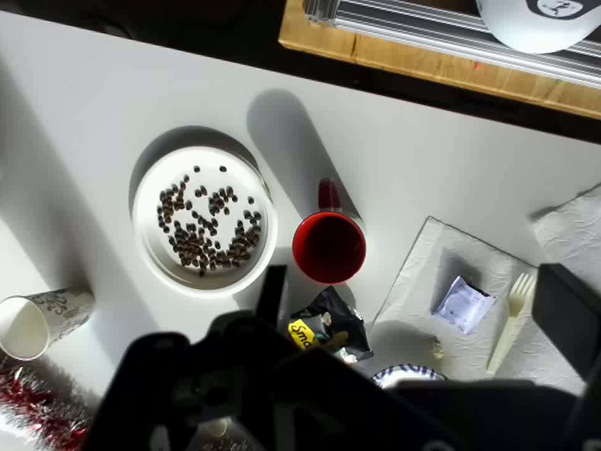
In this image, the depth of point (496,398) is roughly nine centimetres.
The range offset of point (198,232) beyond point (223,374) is fifty-eight centimetres.
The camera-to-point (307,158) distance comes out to sixty-four centimetres.
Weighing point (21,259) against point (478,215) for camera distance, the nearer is point (478,215).
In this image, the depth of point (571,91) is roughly fifty-four centimetres.
